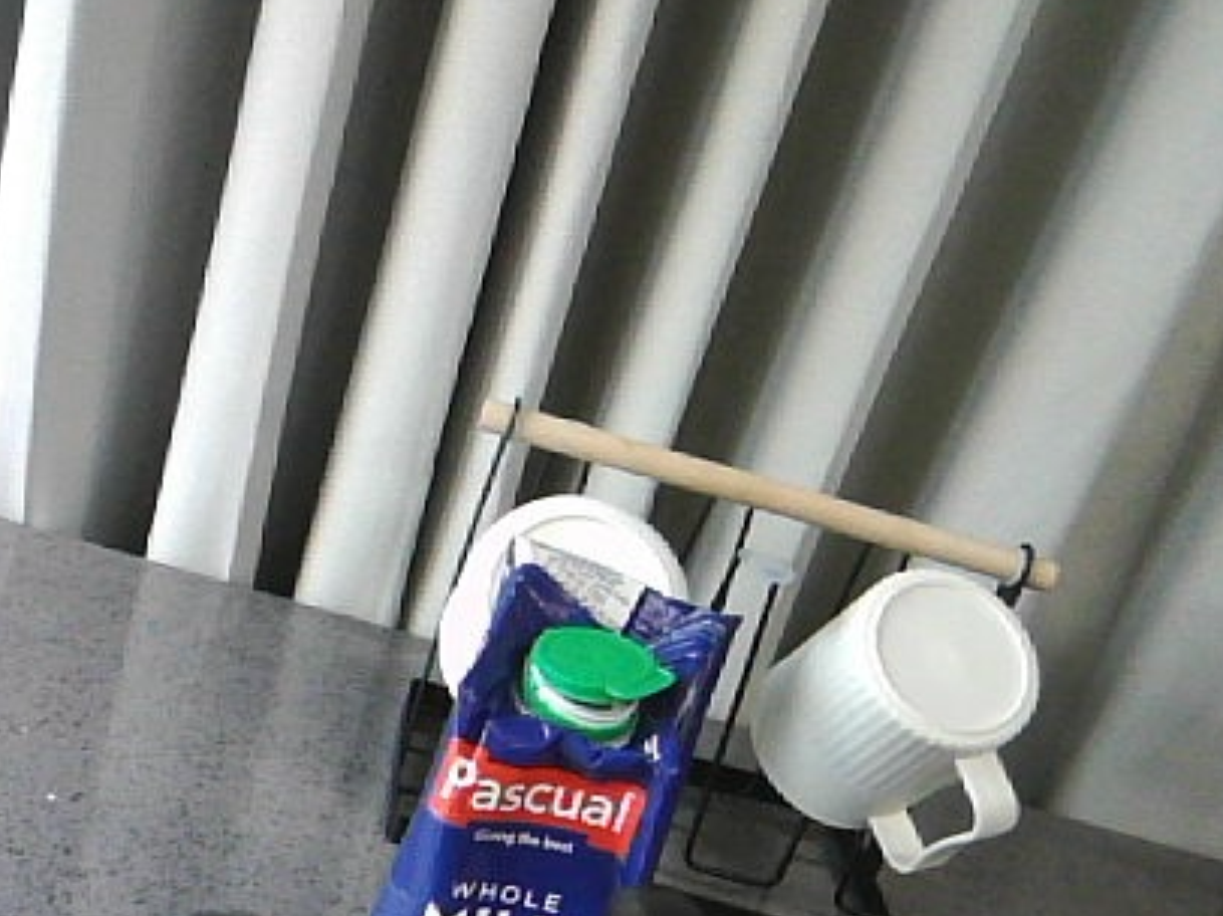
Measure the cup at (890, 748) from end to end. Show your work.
True size ≈ 11.6 cm
Edges: (811, 815), (1026, 636)
Size in pixels = sqrt((1026 - 811)^2 + (815 - 636)^2) = 280 px
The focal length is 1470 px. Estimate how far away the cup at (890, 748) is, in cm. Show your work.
Distance from the camera = focal length * true size / size in pixels = 1470 * 11.6 / 280 = 60.9 cm
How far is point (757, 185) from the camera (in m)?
0.697
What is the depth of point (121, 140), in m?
0.717
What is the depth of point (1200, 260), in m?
0.683
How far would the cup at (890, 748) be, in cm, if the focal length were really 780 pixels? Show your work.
Distance from the camera = focal length * true size / size in pixels = 780 * 11.6 / 280 = 32.3 cm
